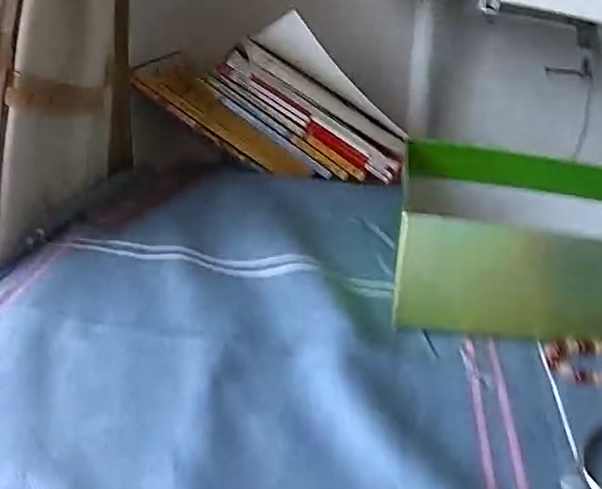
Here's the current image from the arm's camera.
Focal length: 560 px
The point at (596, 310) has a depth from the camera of 12 in.
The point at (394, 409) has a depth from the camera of 10 in.
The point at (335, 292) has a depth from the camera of 14 in.
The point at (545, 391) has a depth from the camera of 11 in.
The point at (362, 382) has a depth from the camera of 11 in.
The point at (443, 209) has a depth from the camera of 19 in.
